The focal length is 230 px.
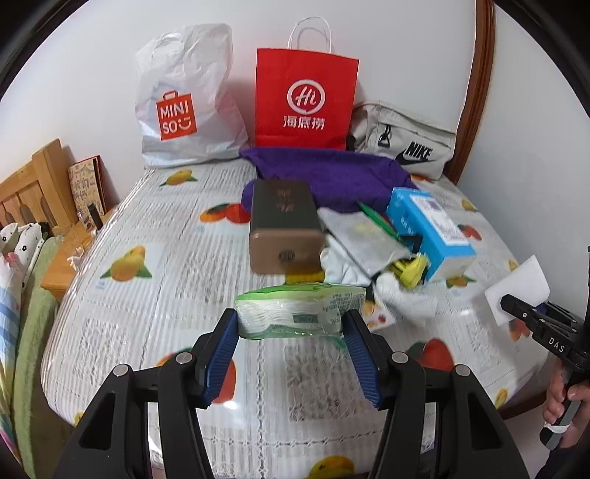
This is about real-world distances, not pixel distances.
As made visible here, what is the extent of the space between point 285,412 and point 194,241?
24.1 cm

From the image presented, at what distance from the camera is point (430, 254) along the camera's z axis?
0.27 meters

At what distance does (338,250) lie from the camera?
243mm

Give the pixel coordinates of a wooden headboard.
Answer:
(29, 192)

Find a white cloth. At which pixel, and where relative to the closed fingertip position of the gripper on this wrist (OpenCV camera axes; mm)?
(401,294), offset (127, 10, 106)

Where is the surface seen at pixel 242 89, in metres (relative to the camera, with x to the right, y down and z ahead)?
(-0.130, -0.440, 0.470)

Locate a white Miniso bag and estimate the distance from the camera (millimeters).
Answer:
(184, 99), 320 millimeters

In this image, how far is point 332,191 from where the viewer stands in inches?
15.96

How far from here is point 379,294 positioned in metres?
0.24

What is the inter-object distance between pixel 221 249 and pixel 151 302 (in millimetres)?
114

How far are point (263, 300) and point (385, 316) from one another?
0.17 metres

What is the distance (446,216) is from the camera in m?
0.30

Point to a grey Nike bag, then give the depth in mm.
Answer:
(405, 144), 484 mm

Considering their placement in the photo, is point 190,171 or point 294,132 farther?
point 294,132

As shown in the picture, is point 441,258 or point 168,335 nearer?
point 168,335

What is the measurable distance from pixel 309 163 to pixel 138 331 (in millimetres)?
461

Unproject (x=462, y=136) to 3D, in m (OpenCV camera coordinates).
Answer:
(0.628, -0.441, 0.564)

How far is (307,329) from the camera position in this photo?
99 millimetres

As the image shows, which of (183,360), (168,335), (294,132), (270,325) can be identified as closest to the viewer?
(183,360)

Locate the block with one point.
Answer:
(520, 290)

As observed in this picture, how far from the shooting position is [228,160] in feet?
1.57

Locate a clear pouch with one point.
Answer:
[364,240]

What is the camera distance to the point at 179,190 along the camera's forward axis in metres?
0.38
